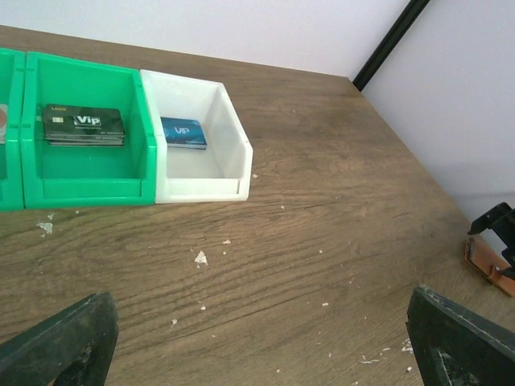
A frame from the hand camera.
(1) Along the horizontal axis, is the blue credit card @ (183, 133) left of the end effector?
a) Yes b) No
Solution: a
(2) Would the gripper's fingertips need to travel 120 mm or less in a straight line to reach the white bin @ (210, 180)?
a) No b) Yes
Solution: a
